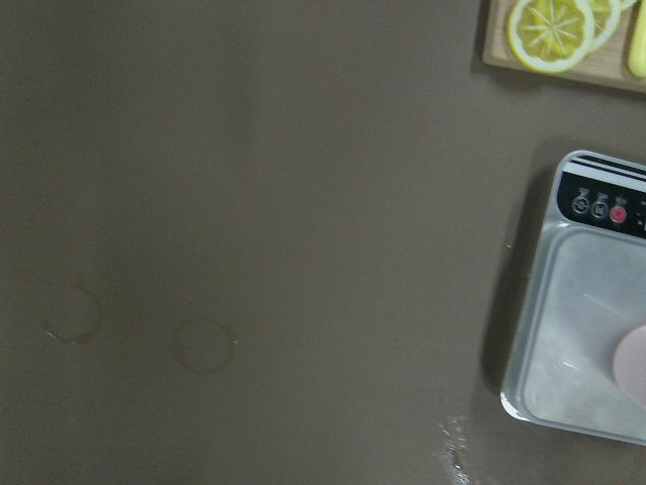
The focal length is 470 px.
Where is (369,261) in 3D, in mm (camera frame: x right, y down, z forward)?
(36, 12, 363)

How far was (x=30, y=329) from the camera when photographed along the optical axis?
14.17 inches

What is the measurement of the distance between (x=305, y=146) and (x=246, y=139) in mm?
44

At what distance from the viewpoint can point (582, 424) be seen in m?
0.363

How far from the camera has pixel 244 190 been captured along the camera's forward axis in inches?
13.99

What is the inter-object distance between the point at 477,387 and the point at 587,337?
0.299ft

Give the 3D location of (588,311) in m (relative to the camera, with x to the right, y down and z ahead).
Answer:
(0.201, 0.050, 0.355)

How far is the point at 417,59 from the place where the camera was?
351mm

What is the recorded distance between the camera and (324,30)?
347 mm

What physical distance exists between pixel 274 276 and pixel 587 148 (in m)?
0.261

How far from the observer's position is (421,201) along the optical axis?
0.360 meters

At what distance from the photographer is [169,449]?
373 millimetres

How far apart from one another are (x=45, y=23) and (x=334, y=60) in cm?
21.1

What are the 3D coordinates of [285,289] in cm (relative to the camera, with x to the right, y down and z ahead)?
(-3.0, 3.4, 36.3)

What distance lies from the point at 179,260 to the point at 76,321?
9.3 cm

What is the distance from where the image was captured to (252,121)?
1.151 feet

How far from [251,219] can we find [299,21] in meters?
0.150

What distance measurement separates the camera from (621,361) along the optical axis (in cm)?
35.4
